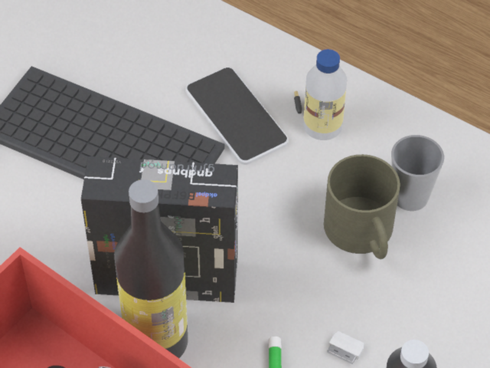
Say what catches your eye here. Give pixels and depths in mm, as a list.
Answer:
- box (183, 209): 1545 mm
- plug (345, 347): 1648 mm

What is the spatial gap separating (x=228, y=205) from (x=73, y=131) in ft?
1.233

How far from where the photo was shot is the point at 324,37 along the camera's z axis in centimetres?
293.6

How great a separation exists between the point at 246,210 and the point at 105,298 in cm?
21.9

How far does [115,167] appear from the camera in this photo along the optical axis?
1.567 metres

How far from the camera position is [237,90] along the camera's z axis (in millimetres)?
1890

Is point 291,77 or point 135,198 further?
point 291,77

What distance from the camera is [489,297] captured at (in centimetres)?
170.3

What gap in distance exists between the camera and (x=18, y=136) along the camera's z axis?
1.828m

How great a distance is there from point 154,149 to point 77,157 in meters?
0.101

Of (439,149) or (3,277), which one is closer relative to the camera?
(3,277)

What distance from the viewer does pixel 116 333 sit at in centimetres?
156.0

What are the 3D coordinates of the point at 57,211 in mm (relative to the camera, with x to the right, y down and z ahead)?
(-241, 35, 1777)

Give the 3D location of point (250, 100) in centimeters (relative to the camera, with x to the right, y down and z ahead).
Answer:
(0.8, -11.3, 187.9)

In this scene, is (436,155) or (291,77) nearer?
(436,155)

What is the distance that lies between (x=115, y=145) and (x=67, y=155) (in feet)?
0.208

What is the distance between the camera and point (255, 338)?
1666mm

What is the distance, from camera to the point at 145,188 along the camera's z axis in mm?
1425
